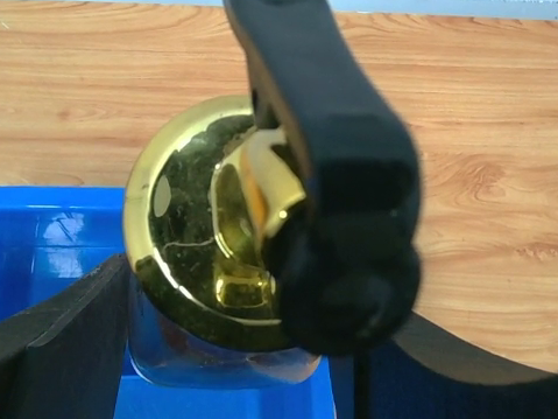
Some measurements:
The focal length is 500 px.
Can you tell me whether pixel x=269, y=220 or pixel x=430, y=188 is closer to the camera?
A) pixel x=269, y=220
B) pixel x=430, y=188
A

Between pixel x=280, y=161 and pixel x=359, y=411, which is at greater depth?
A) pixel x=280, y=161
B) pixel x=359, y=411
B

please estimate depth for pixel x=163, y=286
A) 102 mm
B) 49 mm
A

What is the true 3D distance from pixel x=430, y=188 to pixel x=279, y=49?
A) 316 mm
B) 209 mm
A

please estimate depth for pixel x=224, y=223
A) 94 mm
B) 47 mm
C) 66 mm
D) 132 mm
A

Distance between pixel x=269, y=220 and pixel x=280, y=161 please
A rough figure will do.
9 mm

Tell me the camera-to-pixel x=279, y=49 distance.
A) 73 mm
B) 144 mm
A

